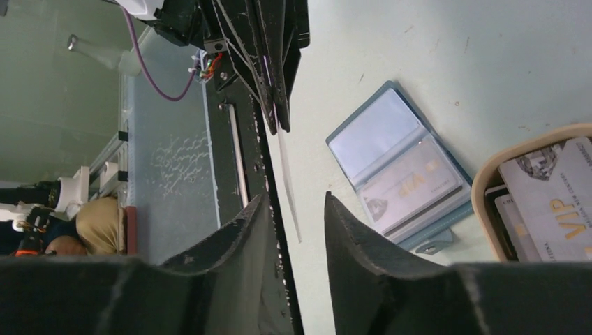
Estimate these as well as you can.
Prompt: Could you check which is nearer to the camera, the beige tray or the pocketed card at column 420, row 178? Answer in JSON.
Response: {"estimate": "beige tray"}

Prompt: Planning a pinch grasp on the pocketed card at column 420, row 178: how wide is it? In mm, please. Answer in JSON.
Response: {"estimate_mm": 55}

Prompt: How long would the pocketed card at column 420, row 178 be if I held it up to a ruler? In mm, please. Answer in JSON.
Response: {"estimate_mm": 90}

